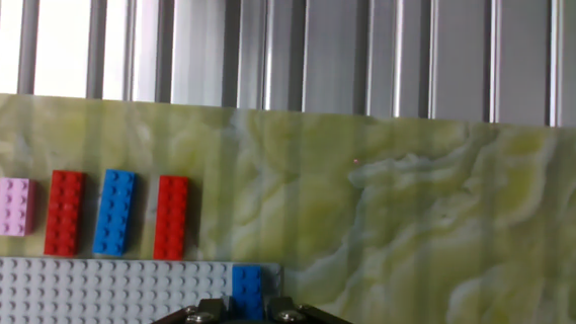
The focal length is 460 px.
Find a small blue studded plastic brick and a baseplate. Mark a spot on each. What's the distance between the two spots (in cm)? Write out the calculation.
Small blue studded plastic brick: at (108, 244), depth: about 25.7 cm
Baseplate: at (16, 308), depth: about 26.2 cm
Gap across the image: about 6.5 cm
Depth gap = 26.2 - 25.7 = 0.5 cm
Straight-line distance = sqrt(gap across the image^2 + depth gap^2) = sqrt(6.5^2 + 0.5^2) = 6.5 cm
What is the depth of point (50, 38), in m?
0.27
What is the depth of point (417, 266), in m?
0.27
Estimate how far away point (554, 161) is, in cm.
28.1
